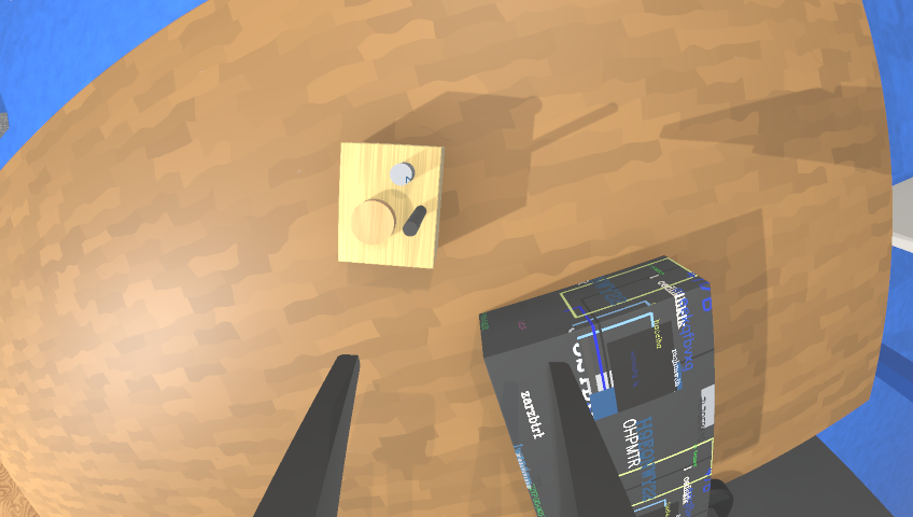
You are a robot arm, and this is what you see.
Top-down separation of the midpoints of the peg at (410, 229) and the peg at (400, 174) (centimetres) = 2.2
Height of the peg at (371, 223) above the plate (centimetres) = 0.8
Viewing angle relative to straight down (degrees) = 15
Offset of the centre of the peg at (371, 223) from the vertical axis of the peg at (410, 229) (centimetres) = 2.5
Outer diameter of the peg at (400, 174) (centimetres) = 1.1
